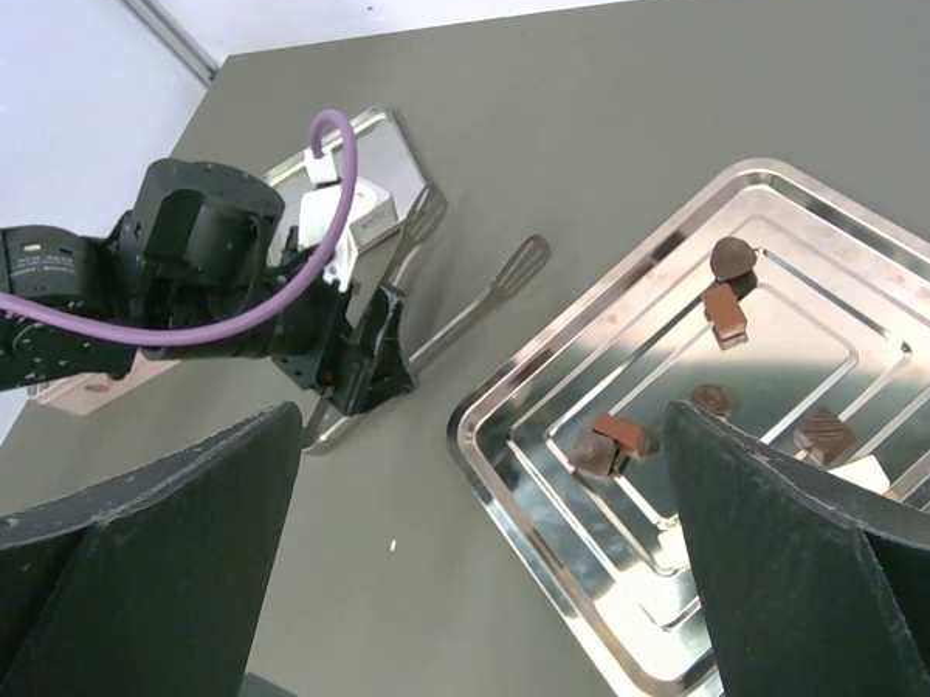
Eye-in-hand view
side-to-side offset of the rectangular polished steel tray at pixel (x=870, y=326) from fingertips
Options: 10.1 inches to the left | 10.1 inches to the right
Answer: 10.1 inches to the right
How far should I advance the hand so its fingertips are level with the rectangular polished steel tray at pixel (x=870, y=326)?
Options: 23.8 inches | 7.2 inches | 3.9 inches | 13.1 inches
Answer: 7.2 inches
